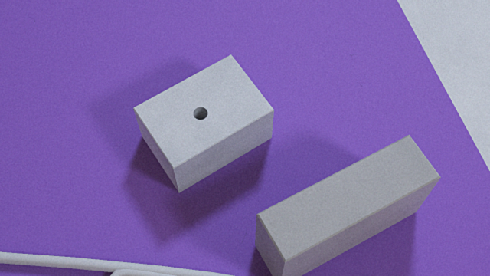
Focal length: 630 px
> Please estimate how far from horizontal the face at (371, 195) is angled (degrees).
0 deg
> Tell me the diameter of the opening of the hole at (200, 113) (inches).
0.3 inches
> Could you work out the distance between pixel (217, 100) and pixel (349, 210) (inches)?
3.9 inches
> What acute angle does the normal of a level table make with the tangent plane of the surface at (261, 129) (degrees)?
0 deg
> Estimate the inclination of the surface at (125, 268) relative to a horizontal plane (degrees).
1 deg
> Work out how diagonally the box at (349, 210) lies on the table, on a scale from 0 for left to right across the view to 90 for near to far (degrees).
29 deg
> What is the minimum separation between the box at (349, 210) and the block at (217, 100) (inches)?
2.0 inches
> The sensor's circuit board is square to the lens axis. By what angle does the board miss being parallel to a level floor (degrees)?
27 deg
